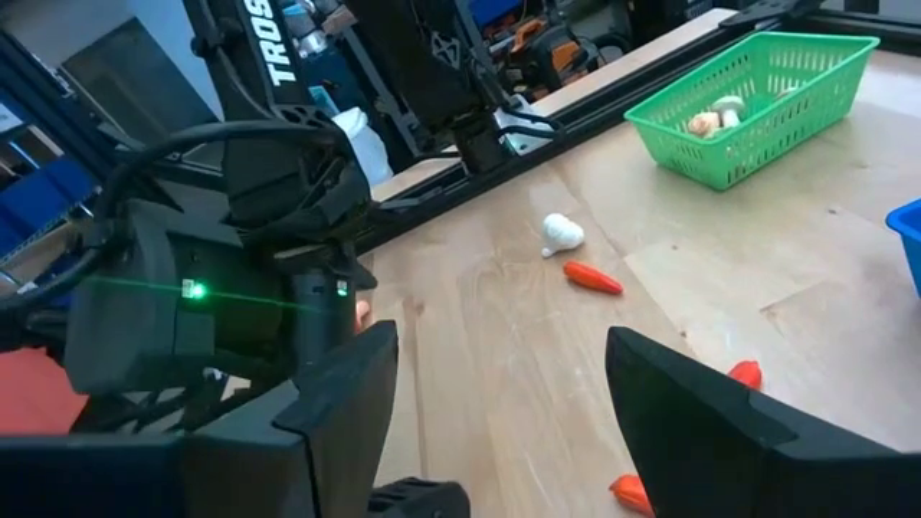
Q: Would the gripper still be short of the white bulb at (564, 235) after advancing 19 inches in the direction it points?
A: No.
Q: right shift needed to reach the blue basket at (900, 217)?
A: Yes.
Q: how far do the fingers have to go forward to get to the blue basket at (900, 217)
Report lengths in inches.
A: 4.9 inches from the fingertips.
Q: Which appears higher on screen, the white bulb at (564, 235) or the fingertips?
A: The white bulb at (564, 235) is higher in the picture.
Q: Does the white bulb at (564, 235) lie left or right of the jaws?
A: The white bulb at (564, 235)? right.
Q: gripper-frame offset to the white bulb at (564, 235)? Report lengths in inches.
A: Move 3.1 inches right, 2.5 inches down and 11.3 inches forward.
